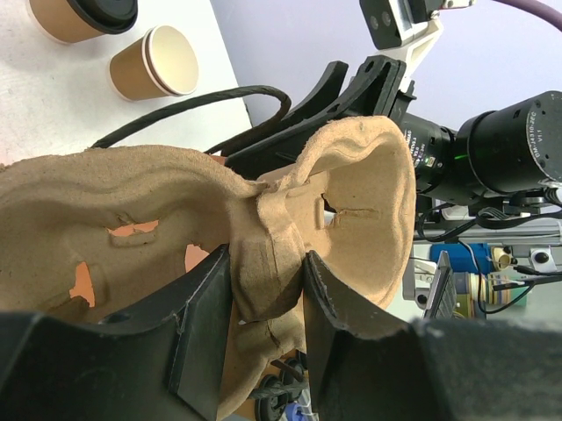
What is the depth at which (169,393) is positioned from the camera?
0.211 feet

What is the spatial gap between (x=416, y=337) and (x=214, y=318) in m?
0.07

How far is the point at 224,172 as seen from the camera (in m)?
0.12

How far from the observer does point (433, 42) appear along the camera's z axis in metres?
0.23

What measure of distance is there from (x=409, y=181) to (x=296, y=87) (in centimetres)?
65.0

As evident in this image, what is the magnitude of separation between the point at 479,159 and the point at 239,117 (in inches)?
23.69

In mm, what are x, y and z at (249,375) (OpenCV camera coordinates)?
(-12, 64, 136)

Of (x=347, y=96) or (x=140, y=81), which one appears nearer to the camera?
(x=347, y=96)

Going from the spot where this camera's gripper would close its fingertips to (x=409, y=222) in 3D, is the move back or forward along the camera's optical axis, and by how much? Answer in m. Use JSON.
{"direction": "forward", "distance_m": 0.040}

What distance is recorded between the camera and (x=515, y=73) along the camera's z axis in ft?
2.04

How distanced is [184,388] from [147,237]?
88mm

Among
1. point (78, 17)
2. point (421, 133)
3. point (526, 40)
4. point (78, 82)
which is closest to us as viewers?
point (421, 133)

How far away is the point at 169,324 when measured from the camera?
6.6 cm

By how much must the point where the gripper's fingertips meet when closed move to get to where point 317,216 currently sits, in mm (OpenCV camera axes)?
(26, -16, 44)

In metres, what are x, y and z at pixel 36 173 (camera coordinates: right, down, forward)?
(-0.078, -0.013, 0.110)

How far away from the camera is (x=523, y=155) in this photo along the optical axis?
200mm

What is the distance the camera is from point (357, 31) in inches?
26.37

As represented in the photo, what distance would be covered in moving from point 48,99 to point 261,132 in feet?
0.99

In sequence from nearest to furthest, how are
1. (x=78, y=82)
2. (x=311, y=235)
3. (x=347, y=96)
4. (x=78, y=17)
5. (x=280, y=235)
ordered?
(x=280, y=235), (x=311, y=235), (x=347, y=96), (x=78, y=17), (x=78, y=82)

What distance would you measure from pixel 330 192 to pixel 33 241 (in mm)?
141

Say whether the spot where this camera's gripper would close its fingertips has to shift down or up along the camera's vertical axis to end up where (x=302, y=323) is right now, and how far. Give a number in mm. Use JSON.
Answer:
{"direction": "down", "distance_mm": 29}

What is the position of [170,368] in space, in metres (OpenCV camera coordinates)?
(-0.020, 0.028, 0.062)

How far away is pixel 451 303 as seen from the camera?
763mm

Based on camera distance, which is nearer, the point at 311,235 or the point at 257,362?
the point at 257,362

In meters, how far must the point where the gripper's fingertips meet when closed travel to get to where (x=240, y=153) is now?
0.10

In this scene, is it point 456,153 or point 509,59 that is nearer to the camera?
point 456,153

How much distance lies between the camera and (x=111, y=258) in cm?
14.4
